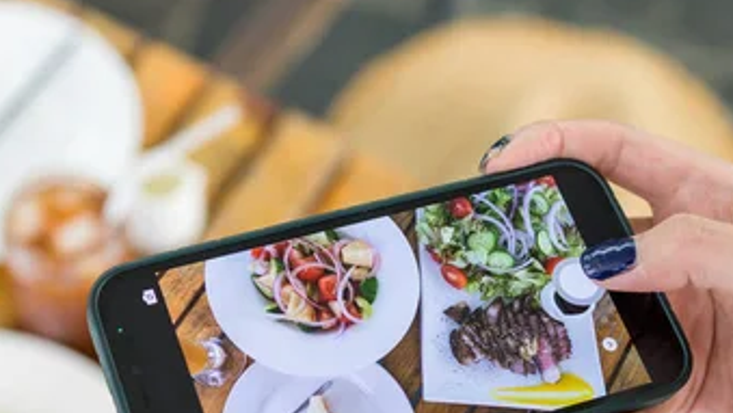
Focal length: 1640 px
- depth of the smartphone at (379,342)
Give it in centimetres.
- Depth: 42.8cm.
